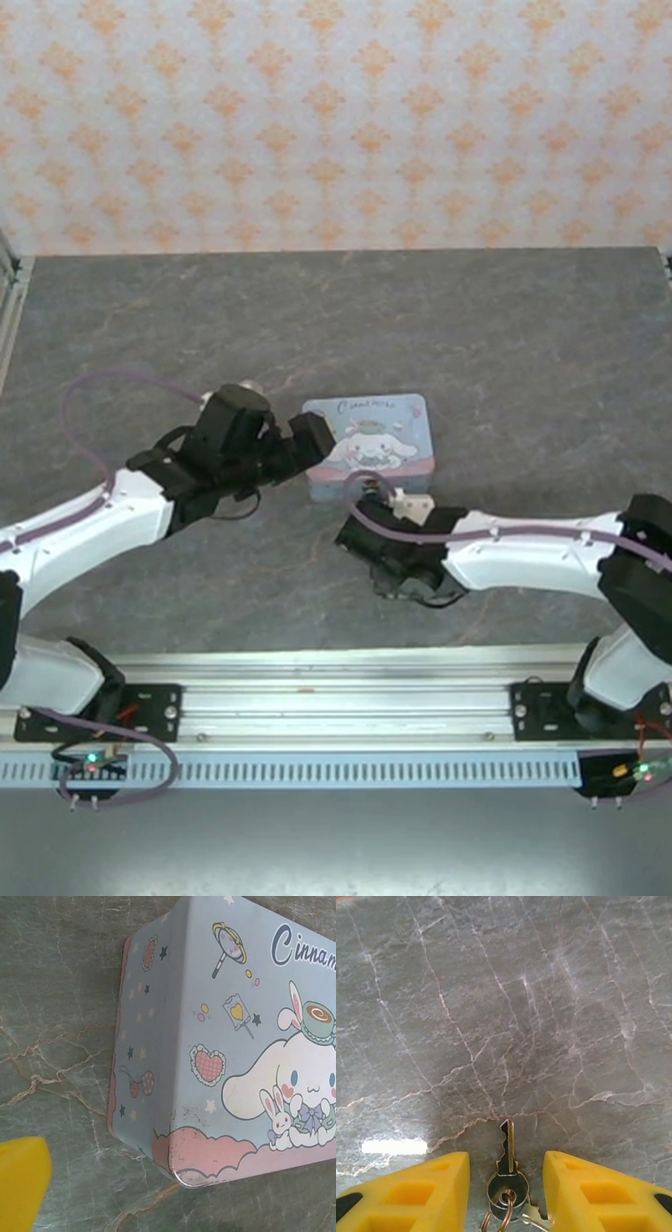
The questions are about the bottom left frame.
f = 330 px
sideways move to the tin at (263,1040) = Right 24 mm.
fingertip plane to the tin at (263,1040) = 72 mm.
